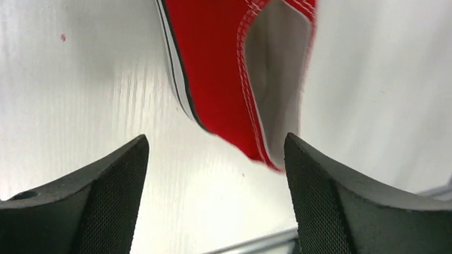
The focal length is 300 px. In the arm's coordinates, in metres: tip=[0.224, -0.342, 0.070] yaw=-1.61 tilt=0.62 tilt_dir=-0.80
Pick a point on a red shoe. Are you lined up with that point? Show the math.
Red shoe: at (237, 4)
Going straight down, the gripper lands at: (190, 113)
Offset right in the image ~ 0.016 m
Offset up in the image ~ 0.065 m
Image right, in the arm's axes = (cos(yaw), sin(yaw)) = (cos(-1.61), sin(-1.61)) = (-0.039, -0.999)
Image up, in the arm's axes = (-sin(yaw), cos(yaw)) = (0.999, -0.039)
Move = offset right * image right + offset up * image up = 0.016 * (-0.039, -0.999) + 0.065 * (0.999, -0.039) = (0.064, -0.019) m
Target = tip + move = (0.224, -0.342) + (0.064, -0.019) = (0.288, -0.361) m
Length of the move = sqrt(0.064**2 + (-0.019)**2) = 0.067 m
Lined up (within 0.02 m)? 0.067 >= 0.02, so no
